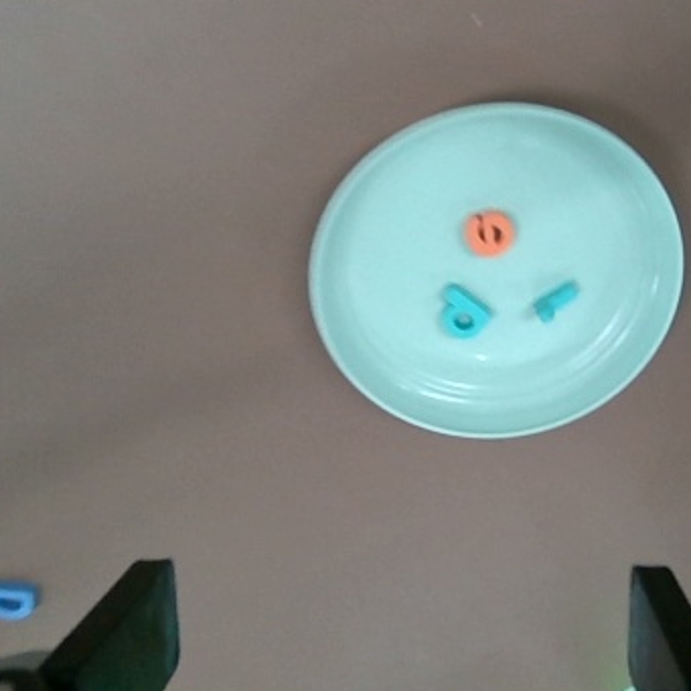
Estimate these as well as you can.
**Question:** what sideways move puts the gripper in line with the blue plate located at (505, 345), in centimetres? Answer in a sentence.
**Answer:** Centering the tool tip on the blue plate located at (505, 345) calls for a sideways translation of 3.9cm right.

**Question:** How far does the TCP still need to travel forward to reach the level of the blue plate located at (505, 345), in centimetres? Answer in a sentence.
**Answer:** The gripper's remaining advance to be level with the blue plate located at (505, 345) is 29.8cm.

